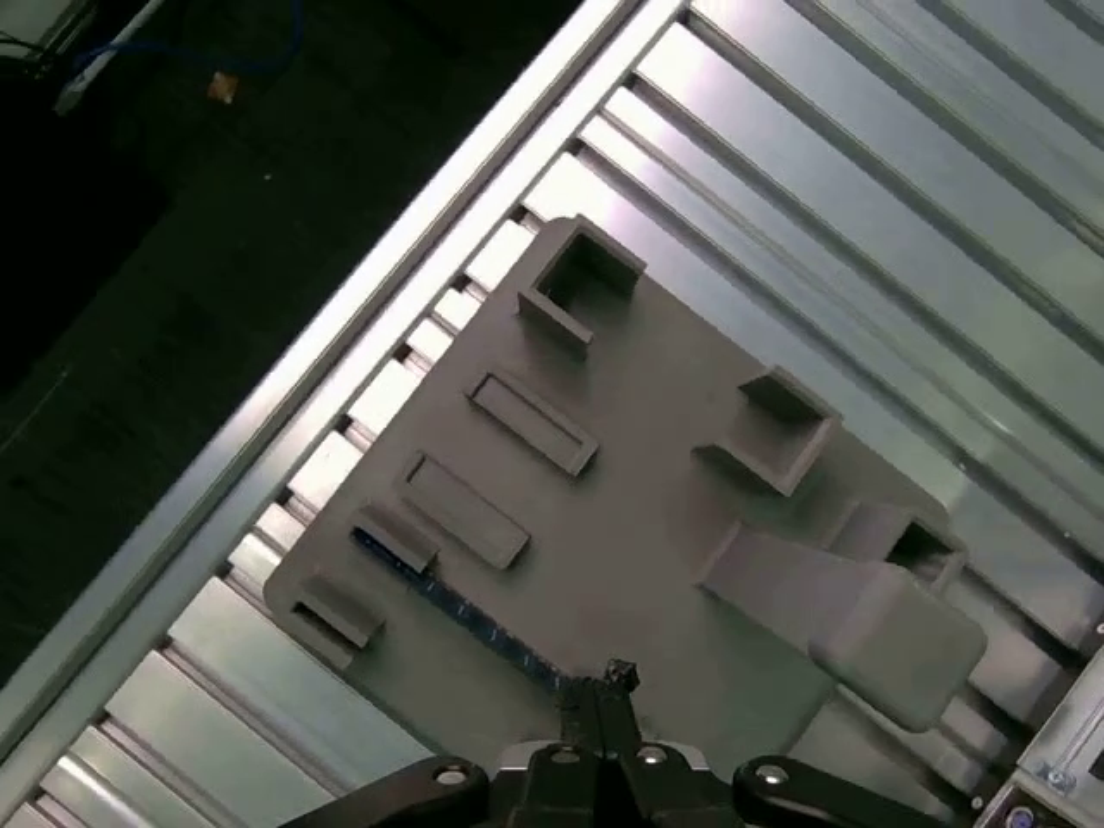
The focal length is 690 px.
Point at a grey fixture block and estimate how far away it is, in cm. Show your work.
Location: (618, 526)
Edges: (407, 402), (811, 718)
Size in the image = sqrt((811 - 407)^2 + (718 - 402)^2) = 513 px
Real size: about 21.7 cm
Distance from the camera = focal length * real size / size in the image = 690 * 21.7 / 513 = 29.2 cm
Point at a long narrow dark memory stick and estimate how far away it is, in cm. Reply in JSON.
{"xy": [435, 590], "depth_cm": 26.8}
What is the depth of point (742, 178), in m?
0.307
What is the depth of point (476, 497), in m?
0.278
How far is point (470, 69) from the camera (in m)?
1.129
